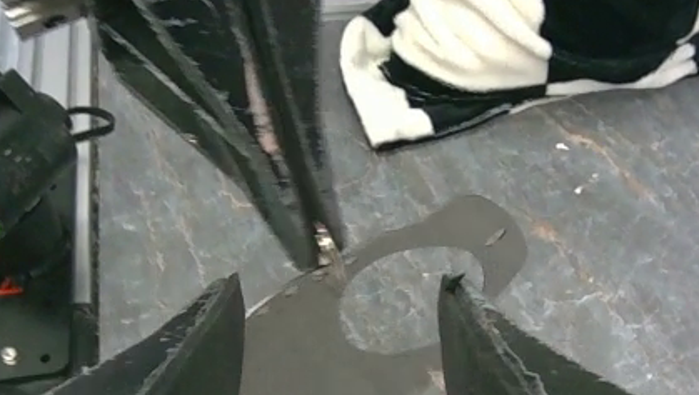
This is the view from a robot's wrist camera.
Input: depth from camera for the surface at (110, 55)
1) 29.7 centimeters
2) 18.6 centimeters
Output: 2)
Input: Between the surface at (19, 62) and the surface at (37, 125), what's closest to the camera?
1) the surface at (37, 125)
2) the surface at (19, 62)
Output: 1)
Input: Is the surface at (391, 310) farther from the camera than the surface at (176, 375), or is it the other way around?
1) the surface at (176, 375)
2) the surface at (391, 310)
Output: 2)
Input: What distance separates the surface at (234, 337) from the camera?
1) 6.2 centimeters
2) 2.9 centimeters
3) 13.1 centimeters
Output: 3)
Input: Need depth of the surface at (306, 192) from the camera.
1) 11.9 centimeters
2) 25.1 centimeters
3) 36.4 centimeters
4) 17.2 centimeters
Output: 4)
